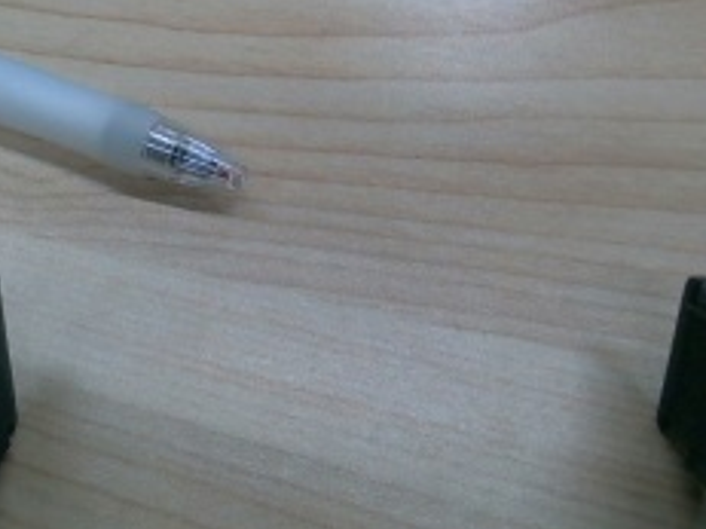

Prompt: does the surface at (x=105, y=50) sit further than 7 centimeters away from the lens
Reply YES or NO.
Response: YES

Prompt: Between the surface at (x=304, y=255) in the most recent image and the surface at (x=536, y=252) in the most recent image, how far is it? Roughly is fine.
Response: Looks like 4 centimeters.

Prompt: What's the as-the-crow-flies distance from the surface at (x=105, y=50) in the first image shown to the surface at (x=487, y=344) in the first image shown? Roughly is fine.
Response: That's roughly 9 centimeters.

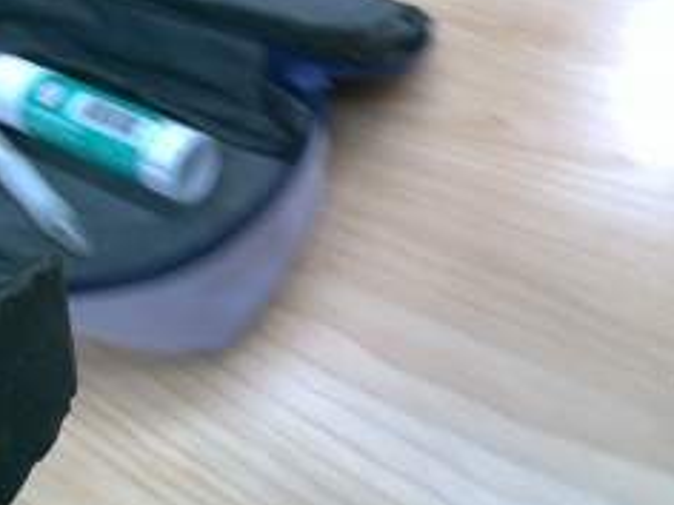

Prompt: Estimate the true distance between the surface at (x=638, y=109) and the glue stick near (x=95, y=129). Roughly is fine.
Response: That's roughly 21 centimeters.

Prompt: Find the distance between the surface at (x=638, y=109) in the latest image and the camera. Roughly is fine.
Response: Estimated at 25 centimeters.

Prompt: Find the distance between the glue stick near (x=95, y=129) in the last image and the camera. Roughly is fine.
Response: That's 21 centimeters.

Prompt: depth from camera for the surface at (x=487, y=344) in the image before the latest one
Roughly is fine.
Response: Approximately 10 centimeters.

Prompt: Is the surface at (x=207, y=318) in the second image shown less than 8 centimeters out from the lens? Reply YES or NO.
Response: NO

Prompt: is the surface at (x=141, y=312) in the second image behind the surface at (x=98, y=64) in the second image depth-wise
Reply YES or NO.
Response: NO

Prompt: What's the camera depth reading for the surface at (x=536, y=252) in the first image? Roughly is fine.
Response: Somewhere near 11 centimeters.

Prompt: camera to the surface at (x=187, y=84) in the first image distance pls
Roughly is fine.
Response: 12 centimeters from the camera.

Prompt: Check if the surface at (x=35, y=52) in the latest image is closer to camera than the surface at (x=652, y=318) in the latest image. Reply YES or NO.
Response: NO

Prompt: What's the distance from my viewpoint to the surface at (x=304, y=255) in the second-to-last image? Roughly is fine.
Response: The surface at (x=304, y=255) in the second-to-last image sits about 11 centimeters away.

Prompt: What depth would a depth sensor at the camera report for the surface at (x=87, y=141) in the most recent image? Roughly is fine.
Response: About 21 centimeters.

